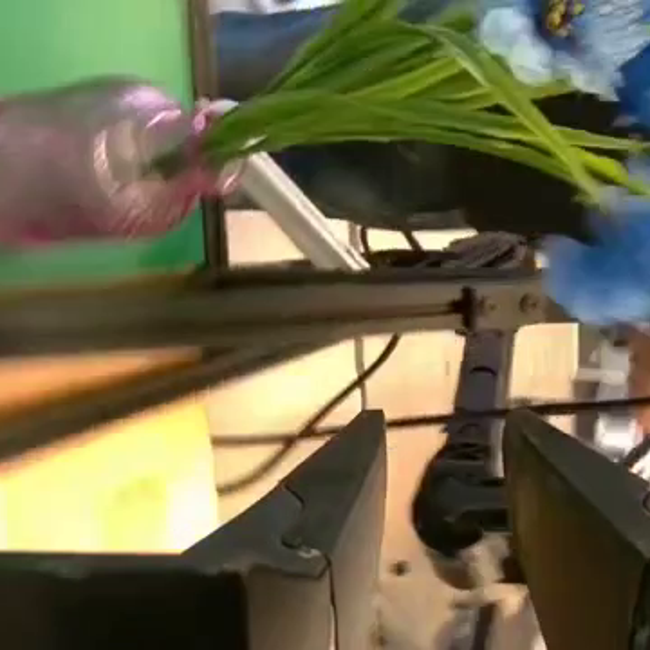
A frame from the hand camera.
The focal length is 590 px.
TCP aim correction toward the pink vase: left 12.2 cm and up 4.1 cm
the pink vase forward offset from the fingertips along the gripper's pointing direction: 11.8 cm
